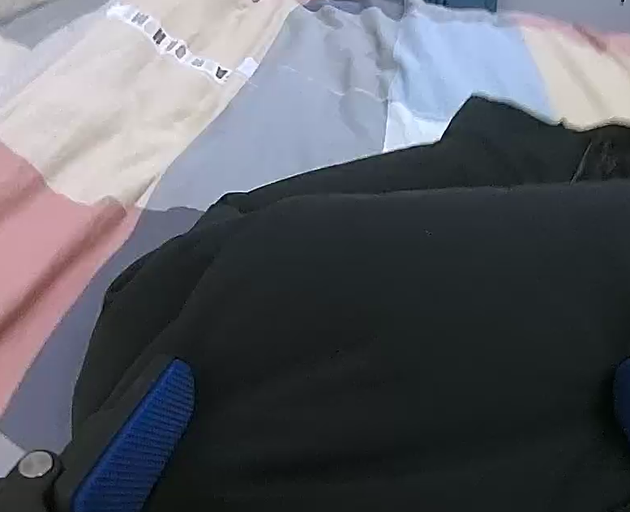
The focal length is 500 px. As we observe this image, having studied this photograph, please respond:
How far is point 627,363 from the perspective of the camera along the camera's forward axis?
95mm

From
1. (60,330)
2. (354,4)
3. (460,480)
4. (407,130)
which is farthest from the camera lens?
(354,4)

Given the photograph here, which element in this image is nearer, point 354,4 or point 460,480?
point 460,480

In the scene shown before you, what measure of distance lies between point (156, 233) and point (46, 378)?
11.4 centimetres

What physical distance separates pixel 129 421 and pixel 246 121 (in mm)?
325

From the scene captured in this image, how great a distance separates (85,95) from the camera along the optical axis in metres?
0.364

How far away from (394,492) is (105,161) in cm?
32.9

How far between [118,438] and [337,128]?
32.1 centimetres

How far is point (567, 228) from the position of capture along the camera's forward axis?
0.116m

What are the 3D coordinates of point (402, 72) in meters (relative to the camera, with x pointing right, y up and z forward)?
(0.078, 0.169, 0.435)

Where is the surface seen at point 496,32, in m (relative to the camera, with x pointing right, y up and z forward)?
(0.209, 0.266, 0.522)

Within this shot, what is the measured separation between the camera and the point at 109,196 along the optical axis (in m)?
0.329

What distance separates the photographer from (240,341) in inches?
4.55

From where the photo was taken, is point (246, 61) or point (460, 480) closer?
point (460, 480)

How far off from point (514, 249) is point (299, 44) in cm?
44.0

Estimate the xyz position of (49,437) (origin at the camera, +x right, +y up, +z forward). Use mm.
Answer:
(-126, -85, 199)

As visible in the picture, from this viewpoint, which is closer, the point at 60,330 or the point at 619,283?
the point at 619,283

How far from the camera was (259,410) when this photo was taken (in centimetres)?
10.9

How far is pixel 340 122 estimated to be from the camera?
1.241 ft

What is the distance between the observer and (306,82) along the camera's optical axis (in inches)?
16.81

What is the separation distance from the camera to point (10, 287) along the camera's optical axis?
0.262 meters

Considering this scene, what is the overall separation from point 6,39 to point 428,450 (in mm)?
515

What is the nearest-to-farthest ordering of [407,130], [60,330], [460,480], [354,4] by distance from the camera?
[460,480], [60,330], [407,130], [354,4]
